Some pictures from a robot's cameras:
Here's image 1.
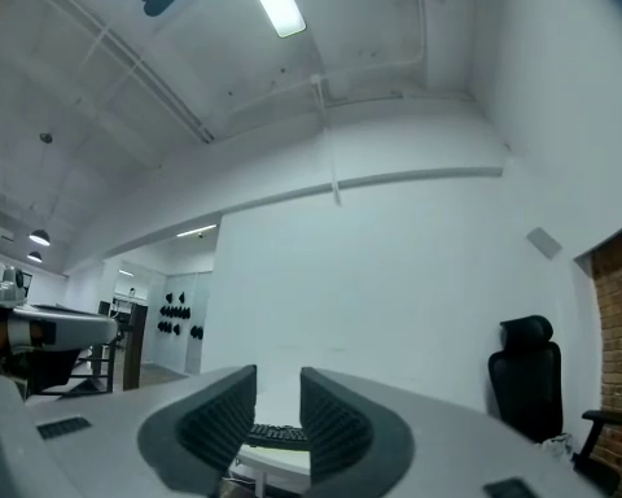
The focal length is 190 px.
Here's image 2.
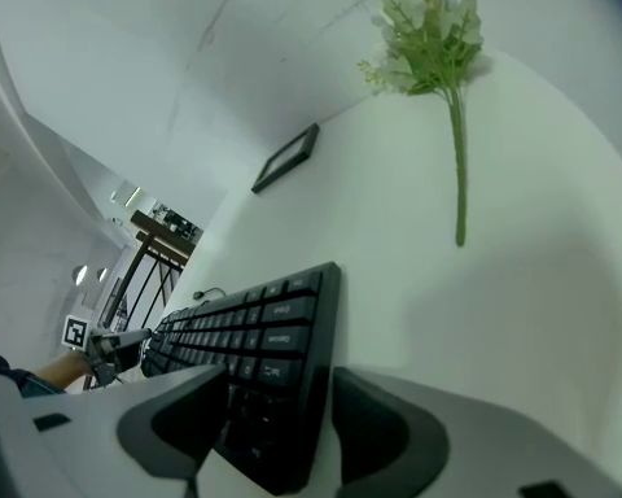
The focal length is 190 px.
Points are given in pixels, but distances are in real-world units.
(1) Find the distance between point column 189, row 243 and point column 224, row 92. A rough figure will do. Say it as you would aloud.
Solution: Two hundred sixteen centimetres
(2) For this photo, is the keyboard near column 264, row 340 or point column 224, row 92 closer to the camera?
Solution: The keyboard near column 264, row 340
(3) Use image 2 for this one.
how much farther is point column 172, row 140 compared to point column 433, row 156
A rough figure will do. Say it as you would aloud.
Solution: Thirty-six centimetres
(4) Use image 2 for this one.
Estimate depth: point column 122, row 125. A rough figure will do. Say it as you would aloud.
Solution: Forty-six centimetres
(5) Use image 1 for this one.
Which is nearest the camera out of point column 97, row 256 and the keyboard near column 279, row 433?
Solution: The keyboard near column 279, row 433
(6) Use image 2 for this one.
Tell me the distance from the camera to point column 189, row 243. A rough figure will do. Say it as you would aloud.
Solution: Two hundred eight centimetres
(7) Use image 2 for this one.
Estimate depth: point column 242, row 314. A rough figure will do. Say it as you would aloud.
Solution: Twelve centimetres
